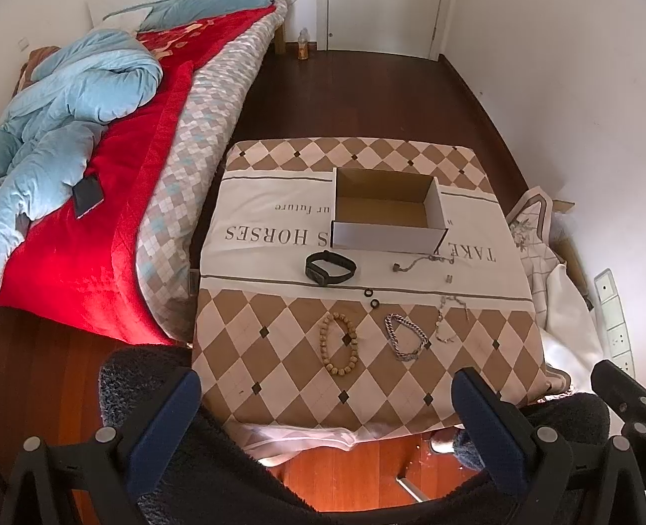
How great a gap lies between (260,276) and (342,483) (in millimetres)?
620

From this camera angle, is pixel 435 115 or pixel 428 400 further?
pixel 435 115

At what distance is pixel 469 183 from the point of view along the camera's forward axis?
0.599 metres

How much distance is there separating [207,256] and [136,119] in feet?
1.690

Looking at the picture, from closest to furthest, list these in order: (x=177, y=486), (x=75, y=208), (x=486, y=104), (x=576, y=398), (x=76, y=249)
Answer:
(x=177, y=486) < (x=576, y=398) < (x=76, y=249) < (x=75, y=208) < (x=486, y=104)

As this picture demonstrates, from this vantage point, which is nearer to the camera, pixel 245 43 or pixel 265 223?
pixel 265 223

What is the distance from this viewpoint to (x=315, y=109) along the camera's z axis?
1.483 m

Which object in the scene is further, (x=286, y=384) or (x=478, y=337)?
(x=478, y=337)

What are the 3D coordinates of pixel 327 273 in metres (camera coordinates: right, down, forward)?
(0.007, 0.016, 0.453)

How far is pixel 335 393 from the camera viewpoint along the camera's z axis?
39.1 cm

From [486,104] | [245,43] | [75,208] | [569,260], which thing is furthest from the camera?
[486,104]

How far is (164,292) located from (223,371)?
0.208 metres

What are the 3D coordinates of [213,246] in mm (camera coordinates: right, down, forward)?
(-190, -29, 507)

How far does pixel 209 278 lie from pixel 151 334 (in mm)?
235

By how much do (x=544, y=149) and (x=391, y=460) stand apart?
129.0 centimetres

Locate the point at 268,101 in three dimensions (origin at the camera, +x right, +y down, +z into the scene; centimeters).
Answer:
(-30.4, -90.5, 153.1)

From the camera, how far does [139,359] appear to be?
1.130 feet

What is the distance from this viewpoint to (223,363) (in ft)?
1.343

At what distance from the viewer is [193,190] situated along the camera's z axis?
0.593m

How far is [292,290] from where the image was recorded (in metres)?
0.468

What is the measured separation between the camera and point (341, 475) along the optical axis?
2.233 feet

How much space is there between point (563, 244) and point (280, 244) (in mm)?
997

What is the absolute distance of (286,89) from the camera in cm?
160.5
